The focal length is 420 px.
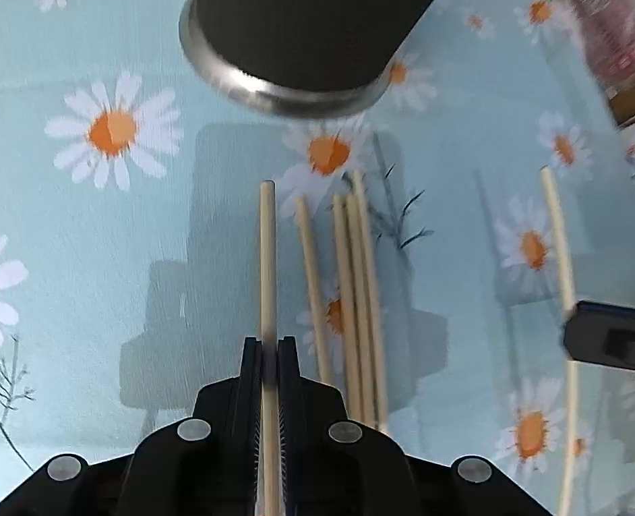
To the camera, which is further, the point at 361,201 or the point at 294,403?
the point at 361,201

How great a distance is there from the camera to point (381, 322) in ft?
0.59

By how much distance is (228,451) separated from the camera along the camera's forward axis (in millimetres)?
77

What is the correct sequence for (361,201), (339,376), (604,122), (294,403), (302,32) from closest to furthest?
(294,403) < (302,32) < (339,376) < (361,201) < (604,122)

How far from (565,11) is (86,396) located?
0.41m

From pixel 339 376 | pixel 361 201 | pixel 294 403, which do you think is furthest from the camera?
pixel 361 201

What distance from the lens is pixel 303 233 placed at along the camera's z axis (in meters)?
0.18

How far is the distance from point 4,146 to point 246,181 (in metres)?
0.11

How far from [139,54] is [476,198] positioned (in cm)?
19.1

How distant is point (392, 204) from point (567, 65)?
8.67 inches

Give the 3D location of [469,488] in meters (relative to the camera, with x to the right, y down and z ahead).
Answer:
(0.029, 0.042, 0.065)

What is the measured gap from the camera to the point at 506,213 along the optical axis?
221mm

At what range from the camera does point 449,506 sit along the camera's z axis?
0.07 metres

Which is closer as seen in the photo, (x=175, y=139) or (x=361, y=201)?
(x=175, y=139)

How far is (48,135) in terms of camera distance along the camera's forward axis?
0.15m

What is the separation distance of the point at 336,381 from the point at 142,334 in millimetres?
80

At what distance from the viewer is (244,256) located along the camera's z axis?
0.552ft

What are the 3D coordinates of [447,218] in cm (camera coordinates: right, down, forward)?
(6.7, -2.0, 20.6)

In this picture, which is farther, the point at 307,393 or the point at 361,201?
the point at 361,201

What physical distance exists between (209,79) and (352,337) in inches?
5.30

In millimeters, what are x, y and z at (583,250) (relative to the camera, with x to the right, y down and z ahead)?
(181, -4, 241)

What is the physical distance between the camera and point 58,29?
162mm

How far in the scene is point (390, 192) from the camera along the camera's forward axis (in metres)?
0.20
